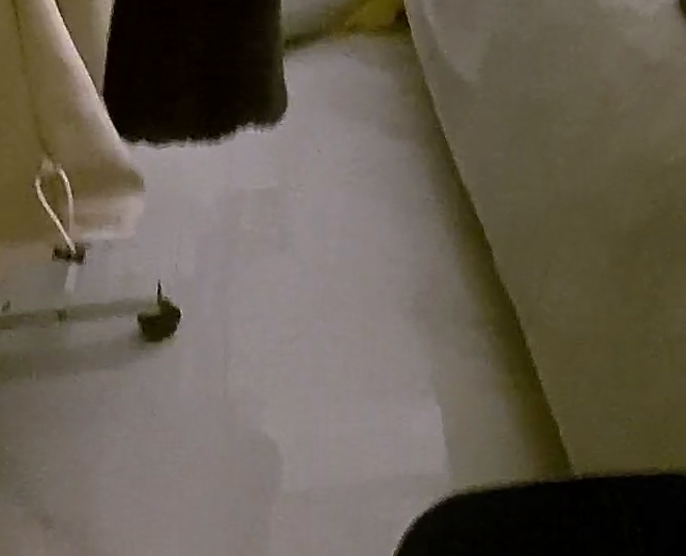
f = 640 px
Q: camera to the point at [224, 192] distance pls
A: 90.0 centimeters
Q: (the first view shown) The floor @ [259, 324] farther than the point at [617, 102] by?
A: 22.8 centimeters
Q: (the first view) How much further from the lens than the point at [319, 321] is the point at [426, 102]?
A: 40.1 centimeters
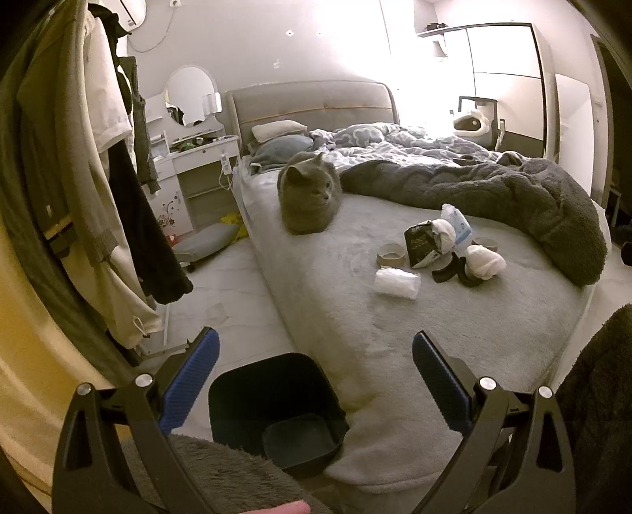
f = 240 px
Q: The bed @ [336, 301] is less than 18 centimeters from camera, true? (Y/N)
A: N
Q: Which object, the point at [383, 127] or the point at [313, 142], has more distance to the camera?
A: the point at [383, 127]
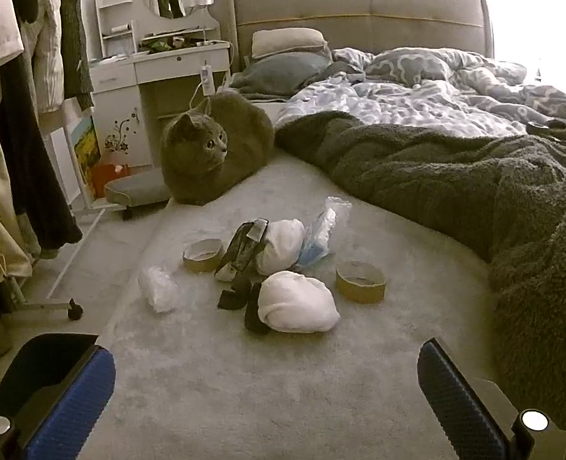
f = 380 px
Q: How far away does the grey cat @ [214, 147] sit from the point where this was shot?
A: 61.1 centimeters
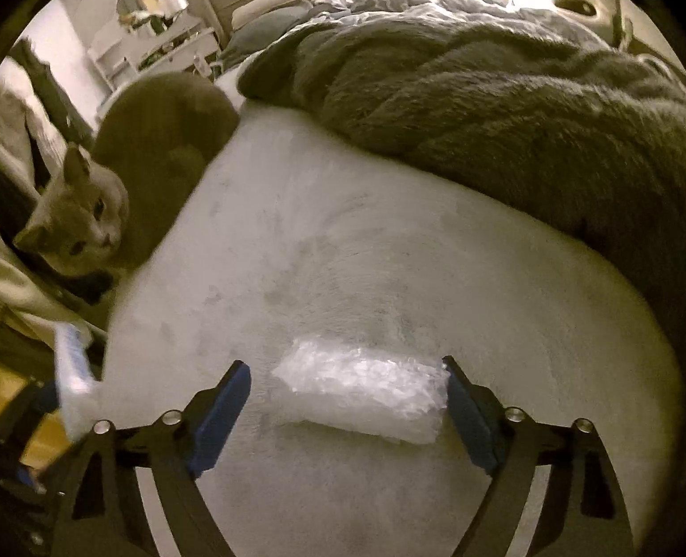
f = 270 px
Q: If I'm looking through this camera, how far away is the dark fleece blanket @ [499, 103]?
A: 10.9 centimeters
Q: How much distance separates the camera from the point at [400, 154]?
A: 17.2 centimeters
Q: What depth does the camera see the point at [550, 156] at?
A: 9.6 centimeters
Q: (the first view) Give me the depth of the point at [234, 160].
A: 95.7 centimeters
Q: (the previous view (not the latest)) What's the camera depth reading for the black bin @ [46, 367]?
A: 56.3 centimeters
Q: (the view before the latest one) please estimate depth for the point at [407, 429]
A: 24.4 centimeters
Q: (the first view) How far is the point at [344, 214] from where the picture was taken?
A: 87.9 centimeters
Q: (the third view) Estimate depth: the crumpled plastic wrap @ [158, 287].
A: 37.1 centimeters
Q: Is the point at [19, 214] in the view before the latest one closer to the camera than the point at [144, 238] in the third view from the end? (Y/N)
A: N
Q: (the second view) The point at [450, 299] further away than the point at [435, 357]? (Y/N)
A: Y
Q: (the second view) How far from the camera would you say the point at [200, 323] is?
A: 94.1 centimeters
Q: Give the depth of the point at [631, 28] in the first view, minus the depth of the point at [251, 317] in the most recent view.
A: 35.5 centimeters
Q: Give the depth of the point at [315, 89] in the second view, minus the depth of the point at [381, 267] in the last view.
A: 151.7 centimeters
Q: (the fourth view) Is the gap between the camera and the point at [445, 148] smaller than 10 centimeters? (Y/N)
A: N
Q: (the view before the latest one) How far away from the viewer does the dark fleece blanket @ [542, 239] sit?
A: 26.9 centimeters
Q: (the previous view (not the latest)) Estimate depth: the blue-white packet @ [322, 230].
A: 39.5 centimeters
